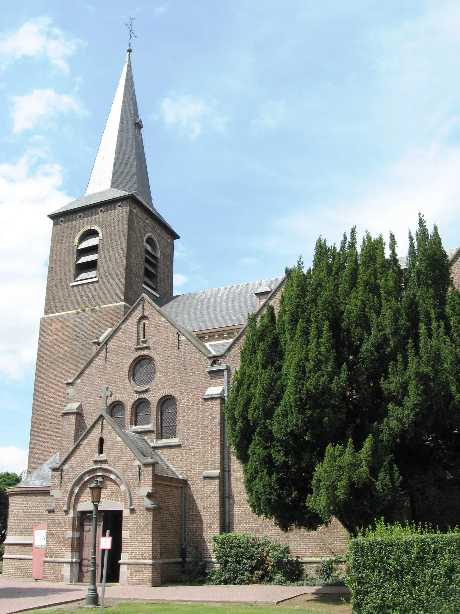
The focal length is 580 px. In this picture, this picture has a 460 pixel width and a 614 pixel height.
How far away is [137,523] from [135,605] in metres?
4.64

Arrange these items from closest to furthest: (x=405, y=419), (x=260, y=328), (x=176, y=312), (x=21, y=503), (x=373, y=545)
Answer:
(x=373, y=545) → (x=405, y=419) → (x=260, y=328) → (x=21, y=503) → (x=176, y=312)

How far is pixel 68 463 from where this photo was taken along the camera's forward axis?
2025 cm

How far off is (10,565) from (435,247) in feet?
65.9

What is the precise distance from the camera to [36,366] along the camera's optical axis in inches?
1195

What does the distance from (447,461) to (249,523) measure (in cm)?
750

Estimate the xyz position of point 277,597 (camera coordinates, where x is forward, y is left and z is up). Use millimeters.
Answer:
(14391, -1179, -7248)

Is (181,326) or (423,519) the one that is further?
(181,326)

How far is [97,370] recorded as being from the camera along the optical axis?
78.5ft

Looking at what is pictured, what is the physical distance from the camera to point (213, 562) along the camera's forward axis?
18797 mm

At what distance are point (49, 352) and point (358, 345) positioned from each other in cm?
2018

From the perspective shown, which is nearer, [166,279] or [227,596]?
[227,596]

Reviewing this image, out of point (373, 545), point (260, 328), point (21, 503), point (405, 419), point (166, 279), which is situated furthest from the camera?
point (166, 279)

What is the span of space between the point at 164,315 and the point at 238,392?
7.66m

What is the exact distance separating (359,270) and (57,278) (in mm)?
21971

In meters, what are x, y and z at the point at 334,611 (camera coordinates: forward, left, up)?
(12.27, -2.23, -6.48)

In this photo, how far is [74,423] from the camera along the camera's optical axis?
76.0 feet

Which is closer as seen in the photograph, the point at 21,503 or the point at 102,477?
the point at 102,477

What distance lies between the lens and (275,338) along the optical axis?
1655 cm

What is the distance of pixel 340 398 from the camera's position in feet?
47.3

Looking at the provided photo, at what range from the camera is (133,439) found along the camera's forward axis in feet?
67.1

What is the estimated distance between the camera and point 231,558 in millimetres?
17984

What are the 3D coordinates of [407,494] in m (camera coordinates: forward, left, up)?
(14.67, -4.52, -4.77)
